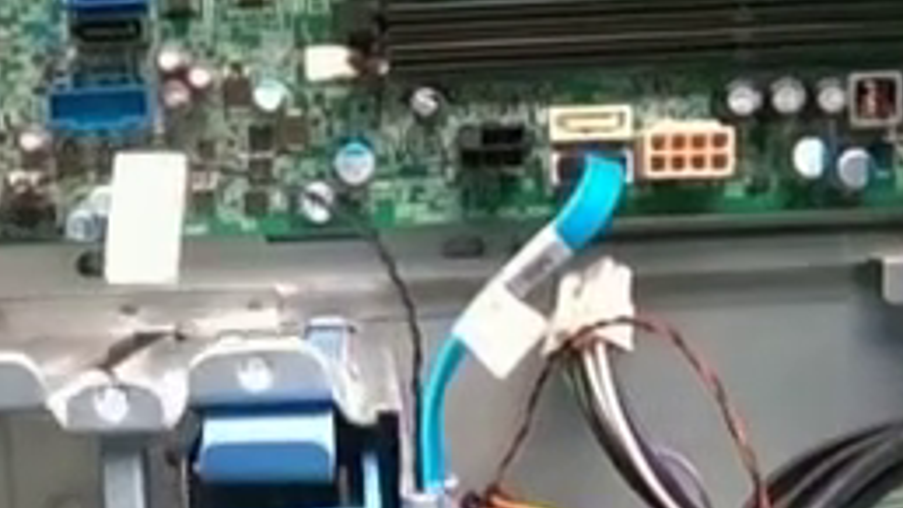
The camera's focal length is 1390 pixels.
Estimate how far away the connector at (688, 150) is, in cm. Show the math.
Real size ≈ 2.1 cm
Edges: (638, 150), (736, 150)
Size in the image = 736 − 638 = 98 px
Depth = focal length × real size ÷ size in the image = 1390 × 2.1 ÷ 98 = 29.8 cm
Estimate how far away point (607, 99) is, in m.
0.301
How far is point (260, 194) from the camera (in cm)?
30.8
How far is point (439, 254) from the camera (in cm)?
31.7
